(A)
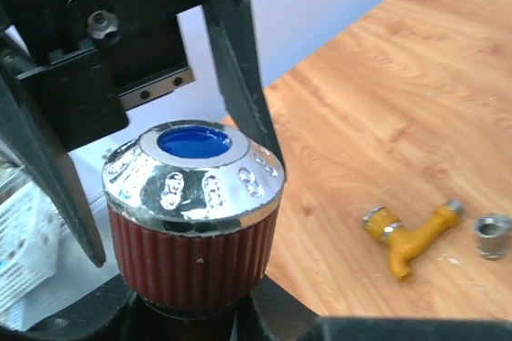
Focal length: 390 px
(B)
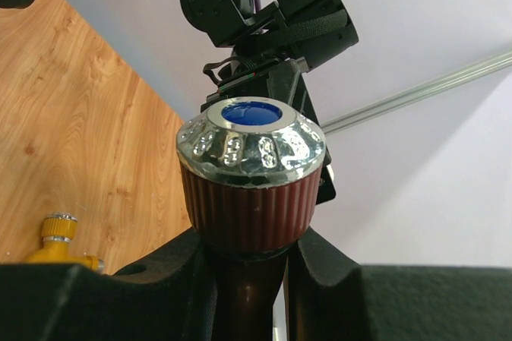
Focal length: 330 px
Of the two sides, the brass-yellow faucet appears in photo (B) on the left.
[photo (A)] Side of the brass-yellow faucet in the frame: right.
